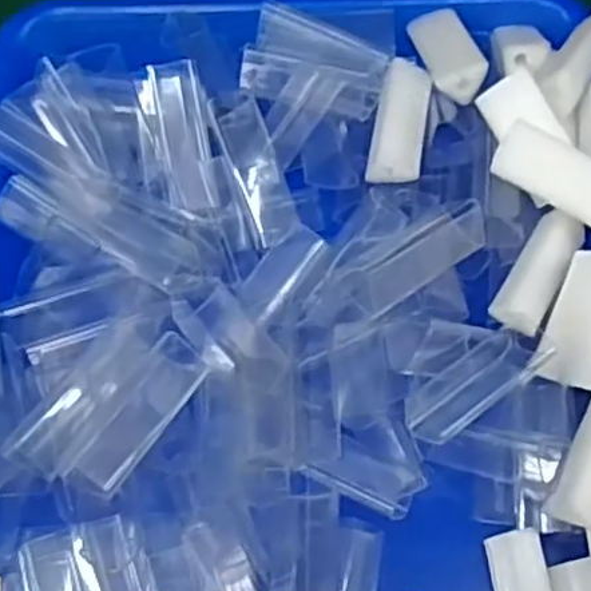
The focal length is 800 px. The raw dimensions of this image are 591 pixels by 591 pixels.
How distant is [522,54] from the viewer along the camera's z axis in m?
0.312

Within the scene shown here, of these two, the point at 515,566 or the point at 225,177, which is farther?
the point at 225,177

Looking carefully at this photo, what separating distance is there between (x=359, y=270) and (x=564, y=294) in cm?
7.3

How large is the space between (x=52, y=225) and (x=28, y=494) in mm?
101

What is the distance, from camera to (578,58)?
1.006ft

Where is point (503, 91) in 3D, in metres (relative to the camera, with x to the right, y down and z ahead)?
(0.073, -0.070, 0.287)

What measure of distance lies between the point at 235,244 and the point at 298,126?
0.192 feet

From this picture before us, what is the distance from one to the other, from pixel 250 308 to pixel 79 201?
0.083 m

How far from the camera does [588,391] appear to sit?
25.9 centimetres

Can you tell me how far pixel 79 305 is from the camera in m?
0.315

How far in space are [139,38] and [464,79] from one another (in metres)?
0.132

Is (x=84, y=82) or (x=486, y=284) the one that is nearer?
(x=486, y=284)

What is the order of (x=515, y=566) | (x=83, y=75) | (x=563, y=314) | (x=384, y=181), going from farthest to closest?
1. (x=83, y=75)
2. (x=384, y=181)
3. (x=563, y=314)
4. (x=515, y=566)

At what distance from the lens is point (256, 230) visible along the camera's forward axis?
305mm

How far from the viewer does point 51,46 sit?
0.344 meters

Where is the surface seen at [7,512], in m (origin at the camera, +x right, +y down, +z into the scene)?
(-0.095, 0.072, 0.263)

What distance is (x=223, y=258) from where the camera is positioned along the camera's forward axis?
11.70 inches

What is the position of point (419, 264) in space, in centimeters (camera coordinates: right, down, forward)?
(4.5, -1.1, 29.4)

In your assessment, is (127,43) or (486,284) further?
(127,43)

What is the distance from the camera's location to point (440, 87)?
0.317 metres

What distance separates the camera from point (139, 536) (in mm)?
255

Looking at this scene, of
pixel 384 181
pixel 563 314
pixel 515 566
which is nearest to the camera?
pixel 515 566
